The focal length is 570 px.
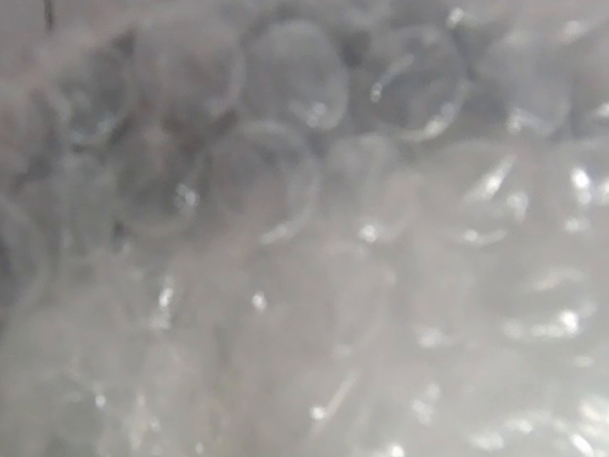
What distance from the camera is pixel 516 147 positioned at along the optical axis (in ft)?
0.252

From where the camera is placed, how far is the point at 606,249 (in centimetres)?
7.5

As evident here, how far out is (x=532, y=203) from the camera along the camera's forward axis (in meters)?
0.075

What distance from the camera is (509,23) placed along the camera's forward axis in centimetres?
8.5

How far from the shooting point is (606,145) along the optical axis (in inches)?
3.06

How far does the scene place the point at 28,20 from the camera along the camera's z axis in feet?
0.214
